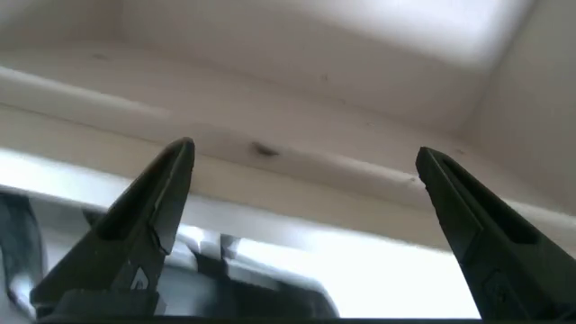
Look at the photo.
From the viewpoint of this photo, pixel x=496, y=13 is 243 millimeters away.
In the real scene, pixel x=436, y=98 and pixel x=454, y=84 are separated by 19 millimeters, point to point.
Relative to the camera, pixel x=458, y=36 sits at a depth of 253 millimeters.
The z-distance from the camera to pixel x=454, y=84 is 270 millimeters.
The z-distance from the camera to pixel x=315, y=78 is 274 millimeters.
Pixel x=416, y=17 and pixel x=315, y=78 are 98 millimeters apart.
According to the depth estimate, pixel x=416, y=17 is 248 millimeters from the camera.
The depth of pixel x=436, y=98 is 276 millimeters.
